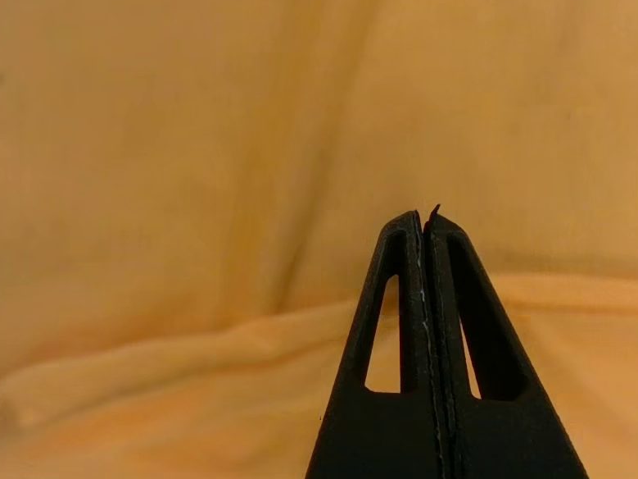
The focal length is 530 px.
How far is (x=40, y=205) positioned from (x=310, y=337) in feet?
0.241

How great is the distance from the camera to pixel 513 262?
14.0 centimetres

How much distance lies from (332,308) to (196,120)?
0.058 m

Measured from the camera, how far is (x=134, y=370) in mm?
143

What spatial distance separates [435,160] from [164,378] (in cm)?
9.1

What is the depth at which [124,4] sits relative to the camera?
0.122m

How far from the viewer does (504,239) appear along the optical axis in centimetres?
13.8

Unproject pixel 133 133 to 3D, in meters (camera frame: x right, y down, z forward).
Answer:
(-0.044, -0.025, 0.132)

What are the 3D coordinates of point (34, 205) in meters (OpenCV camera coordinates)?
(-0.068, -0.008, 0.135)

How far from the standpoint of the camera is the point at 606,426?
0.151m

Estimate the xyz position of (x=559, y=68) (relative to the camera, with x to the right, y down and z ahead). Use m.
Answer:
(0.060, -0.043, 0.128)

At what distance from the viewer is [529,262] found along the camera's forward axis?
0.141 meters

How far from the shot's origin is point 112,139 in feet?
0.432

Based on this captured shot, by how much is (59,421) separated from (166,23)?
0.342ft

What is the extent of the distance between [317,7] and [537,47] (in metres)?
0.054

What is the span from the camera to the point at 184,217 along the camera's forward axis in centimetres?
13.7

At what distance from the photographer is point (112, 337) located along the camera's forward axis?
0.465 ft

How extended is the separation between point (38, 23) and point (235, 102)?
0.144 ft
